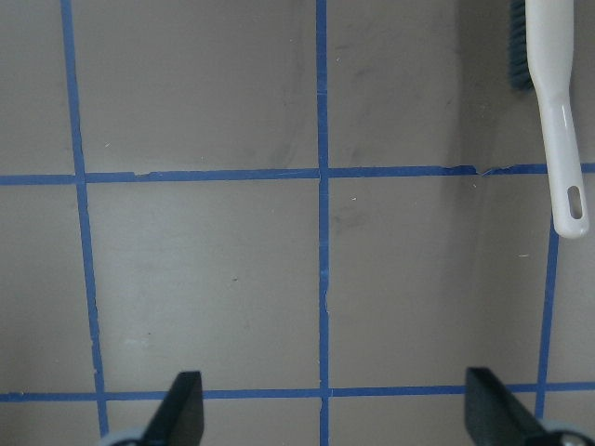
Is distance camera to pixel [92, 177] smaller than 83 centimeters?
Yes
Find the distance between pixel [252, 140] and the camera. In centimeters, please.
Around 42.9 centimeters
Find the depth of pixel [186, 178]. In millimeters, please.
Around 435 millimeters
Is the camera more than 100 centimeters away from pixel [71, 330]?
No
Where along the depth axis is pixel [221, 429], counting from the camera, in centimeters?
Around 48.2 centimeters
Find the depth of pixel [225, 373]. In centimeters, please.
Around 47.1 centimeters
